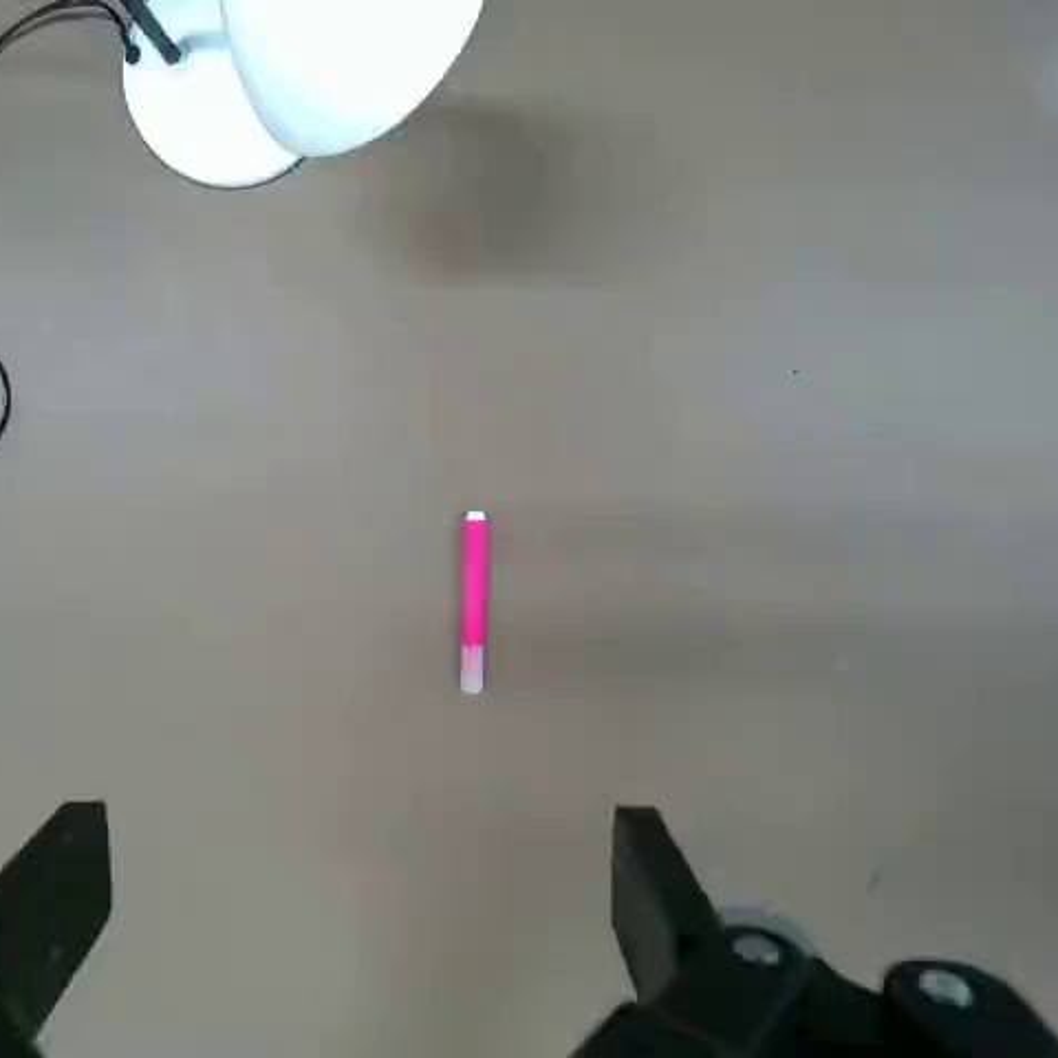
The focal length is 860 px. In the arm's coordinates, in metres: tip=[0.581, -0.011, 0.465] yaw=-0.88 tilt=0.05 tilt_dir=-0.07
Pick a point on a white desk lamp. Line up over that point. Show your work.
White desk lamp: pixel (287, 91)
Where the gripper would land: (388, 553)
Offset right in the image: about -0.035 m
Offset up in the image: about 0.207 m
Image right, in the arm's axes = (cos(yaw), sin(yaw)) = (cos(-0.88), sin(-0.88)) = (0.637, -0.771)
Image up, in the arm's axes = (-sin(yaw), cos(yaw)) = (0.771, 0.637)
Move = offset right * image right + offset up * image up = -0.035 * (0.637, -0.771) + 0.207 * (0.771, 0.637) = (0.137, 0.159) m
Goal = tip + move = (0.581, -0.011) + (0.137, 0.159) = (0.718, 0.148) m
Length of the move = sqrt(0.137^2 + 0.159^2) = 0.210 m
Lined up to begin with (within 0.02 m)? 0.210 >= 0.02, so no
